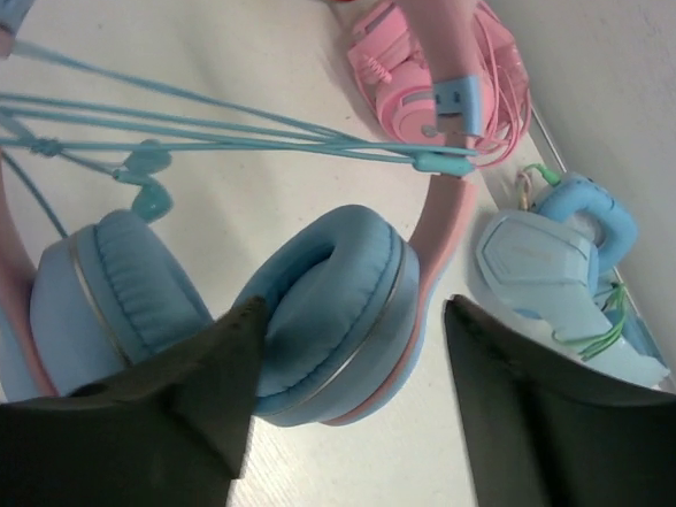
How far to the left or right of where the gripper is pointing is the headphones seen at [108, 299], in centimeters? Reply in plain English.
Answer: 6.7 cm to the left, approximately.
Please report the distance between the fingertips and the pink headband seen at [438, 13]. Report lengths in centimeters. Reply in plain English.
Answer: Distance is 10.6 cm.
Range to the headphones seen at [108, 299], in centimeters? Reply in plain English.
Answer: Looks like 12.2 cm.
